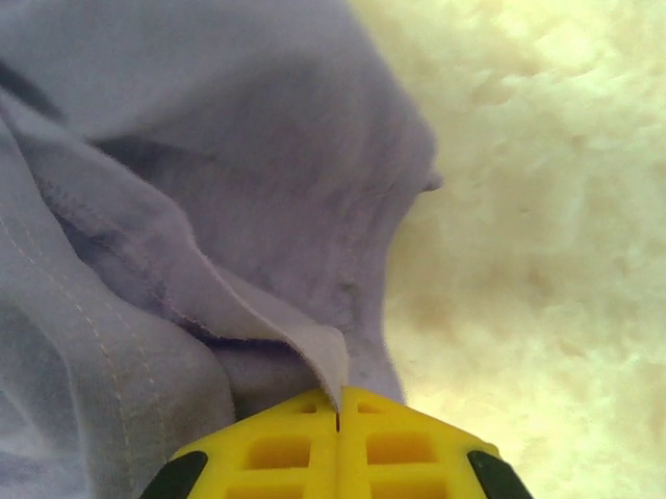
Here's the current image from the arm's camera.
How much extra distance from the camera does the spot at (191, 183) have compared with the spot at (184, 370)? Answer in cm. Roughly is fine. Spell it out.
four centimetres

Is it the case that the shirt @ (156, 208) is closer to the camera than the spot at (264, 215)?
yes

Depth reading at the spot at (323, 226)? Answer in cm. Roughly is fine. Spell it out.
seventeen centimetres

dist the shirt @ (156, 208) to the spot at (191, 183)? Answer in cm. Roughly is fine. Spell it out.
two centimetres

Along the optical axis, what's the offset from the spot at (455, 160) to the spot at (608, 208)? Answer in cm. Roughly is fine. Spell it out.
four centimetres

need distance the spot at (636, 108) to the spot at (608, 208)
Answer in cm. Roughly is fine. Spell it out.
seven centimetres

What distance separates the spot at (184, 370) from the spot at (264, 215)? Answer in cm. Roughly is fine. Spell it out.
seven centimetres

